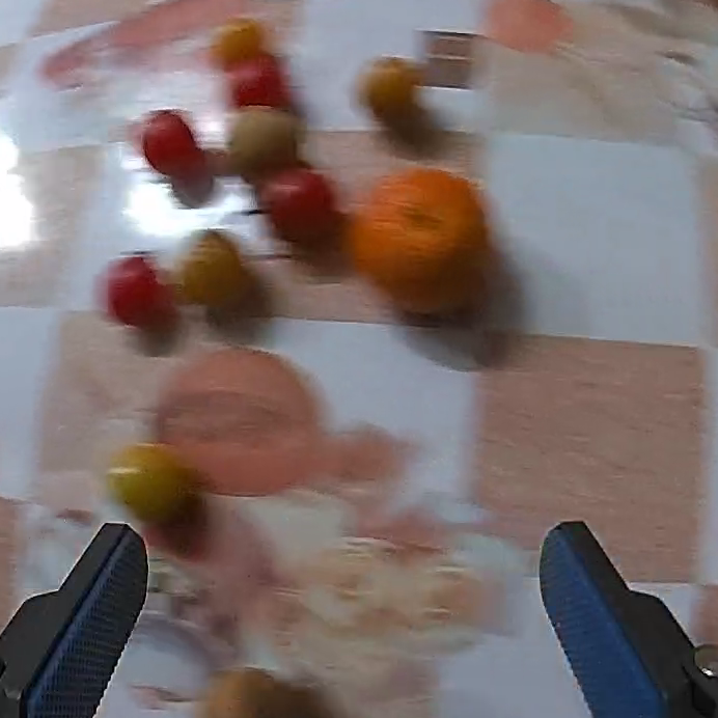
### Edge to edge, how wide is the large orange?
I'd estimate 1.4 in.

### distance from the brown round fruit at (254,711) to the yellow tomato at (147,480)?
Best guess: 2.5 in.

